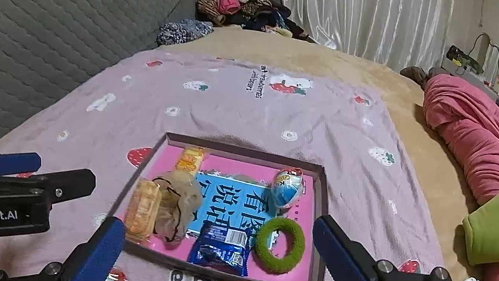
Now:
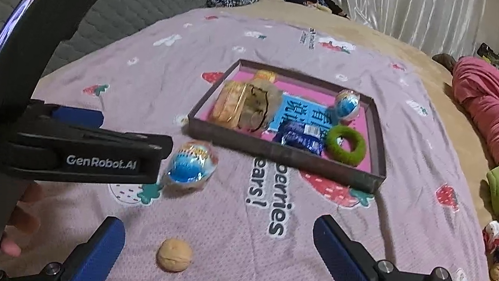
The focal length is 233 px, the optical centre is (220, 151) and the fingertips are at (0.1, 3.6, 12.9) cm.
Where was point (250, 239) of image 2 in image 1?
out of view
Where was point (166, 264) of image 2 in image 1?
out of view
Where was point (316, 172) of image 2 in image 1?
out of view
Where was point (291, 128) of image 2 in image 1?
[210, 236]
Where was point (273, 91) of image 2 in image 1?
[188, 193]
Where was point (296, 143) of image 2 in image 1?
[214, 257]
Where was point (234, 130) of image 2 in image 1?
[147, 243]
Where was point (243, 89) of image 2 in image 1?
[155, 191]
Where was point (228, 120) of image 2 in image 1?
[140, 231]
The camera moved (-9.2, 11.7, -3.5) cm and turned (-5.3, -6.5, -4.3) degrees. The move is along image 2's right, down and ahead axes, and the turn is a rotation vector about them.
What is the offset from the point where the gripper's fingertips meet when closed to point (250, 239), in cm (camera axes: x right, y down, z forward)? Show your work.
Same point in image 1: out of view, so can't triangulate
Depth by eye ≈ 23.0 cm
Right of the camera ≈ 3.1 cm
Down from the camera ≈ 9.2 cm
From the fingertips = (right, down, depth) − fingertips = (3.1, 9.2, 23.0) − (0.1, 3.6, 12.9) = (3.0, 5.6, 10.1) cm
Between the fingers? no
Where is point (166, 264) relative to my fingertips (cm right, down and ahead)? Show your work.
Same point in image 1: out of view, so can't triangulate
Depth by eye ≈ 19.5 cm
Right of the camera ≈ -5.1 cm
Down from the camera ≈ 10.6 cm
From the fingertips = (right, down, depth) − fingertips = (-5.1, 10.6, 19.5) − (0.1, 3.6, 12.9) = (-5.2, 7.0, 6.6) cm
Between the fingers? no
